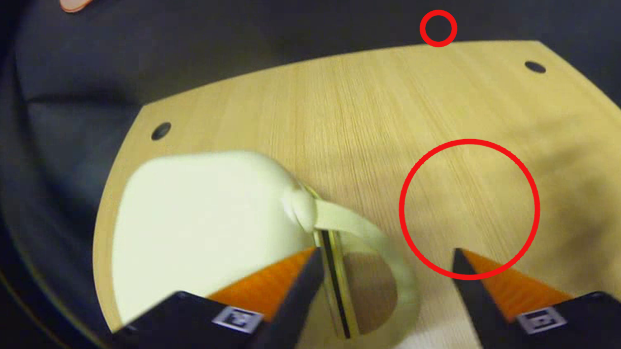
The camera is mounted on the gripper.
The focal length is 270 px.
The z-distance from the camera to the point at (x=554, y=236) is 19.7cm.
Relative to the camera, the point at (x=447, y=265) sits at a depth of 23.2cm.
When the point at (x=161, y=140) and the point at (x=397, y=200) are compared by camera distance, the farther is the point at (x=161, y=140).
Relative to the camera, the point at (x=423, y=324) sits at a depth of 20.5cm.
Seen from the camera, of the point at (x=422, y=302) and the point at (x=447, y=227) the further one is the point at (x=447, y=227).
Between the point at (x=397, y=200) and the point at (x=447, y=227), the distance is 6.8cm.
